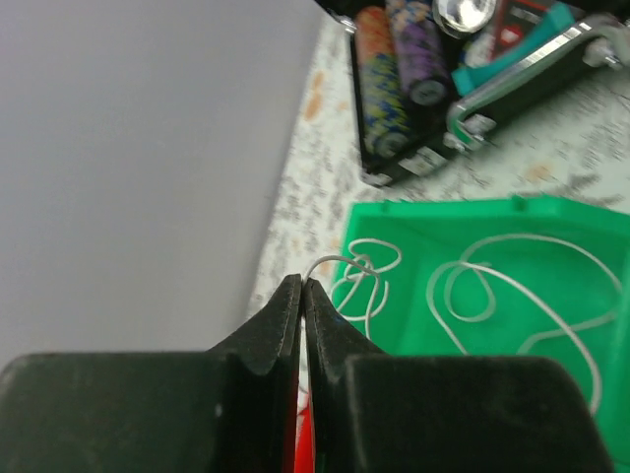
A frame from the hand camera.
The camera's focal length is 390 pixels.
| the surface at x=407, y=327 depth value | 0.309m. |
| viewer distance to the surface at x=62, y=54 | 0.399m. |
| true distance the surface at x=589, y=110 to the surface at x=407, y=327 | 0.194m. |
| lens-to-surface at x=287, y=237 distance | 0.497m. |
| the surface at x=589, y=110 depth (from camera) | 0.244m. |
| sensor-to-surface at x=19, y=41 distance | 0.379m. |
| the surface at x=62, y=54 → the surface at x=167, y=158 length | 0.145m. |
